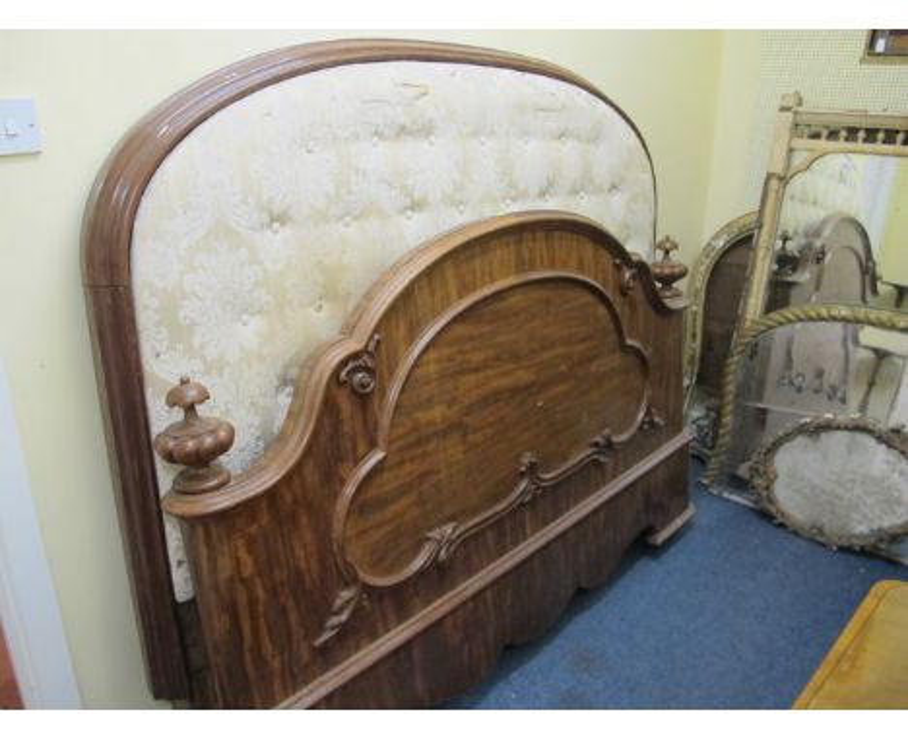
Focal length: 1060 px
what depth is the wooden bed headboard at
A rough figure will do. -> 1.8 m.
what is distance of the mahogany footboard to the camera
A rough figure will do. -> 2.0 m.
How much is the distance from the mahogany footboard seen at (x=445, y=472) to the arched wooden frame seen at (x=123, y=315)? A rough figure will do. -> 0.7 m.
